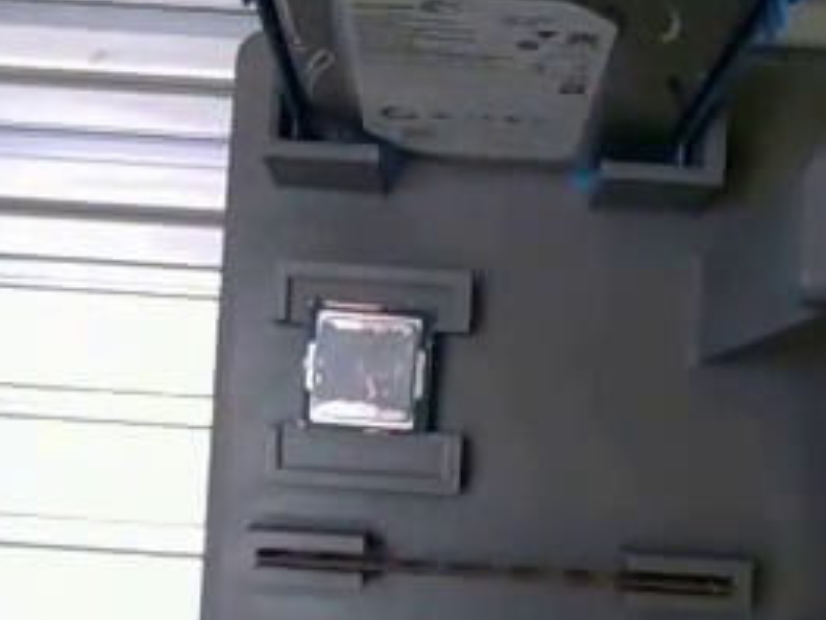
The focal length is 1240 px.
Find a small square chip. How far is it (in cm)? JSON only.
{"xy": [364, 352], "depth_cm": 35.6}
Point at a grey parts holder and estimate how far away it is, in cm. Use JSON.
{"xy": [586, 562], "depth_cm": 36.9}
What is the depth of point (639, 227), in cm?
36.8
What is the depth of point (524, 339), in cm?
36.8
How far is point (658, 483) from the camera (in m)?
0.369
